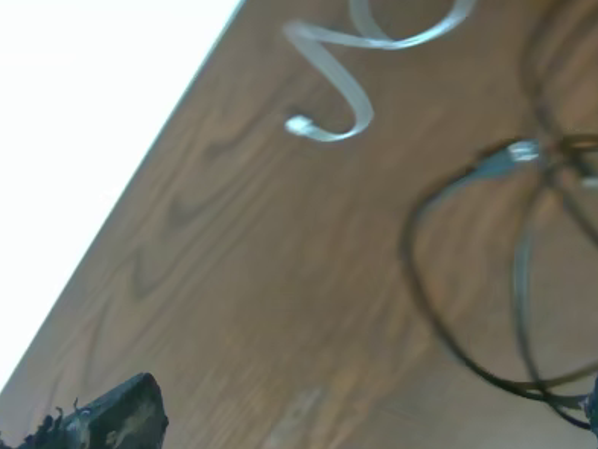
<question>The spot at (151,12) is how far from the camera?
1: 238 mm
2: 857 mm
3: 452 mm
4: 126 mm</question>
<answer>3</answer>
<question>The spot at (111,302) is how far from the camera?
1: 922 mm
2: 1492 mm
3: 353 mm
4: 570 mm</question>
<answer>4</answer>
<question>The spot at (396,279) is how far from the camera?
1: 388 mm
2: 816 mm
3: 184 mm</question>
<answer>1</answer>
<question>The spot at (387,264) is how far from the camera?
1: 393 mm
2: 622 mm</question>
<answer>1</answer>
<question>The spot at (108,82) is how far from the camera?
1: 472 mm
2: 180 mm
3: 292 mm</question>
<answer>1</answer>
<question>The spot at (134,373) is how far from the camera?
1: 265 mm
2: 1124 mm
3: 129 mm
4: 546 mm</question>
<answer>4</answer>
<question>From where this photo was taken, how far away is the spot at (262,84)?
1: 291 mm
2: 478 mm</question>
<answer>2</answer>
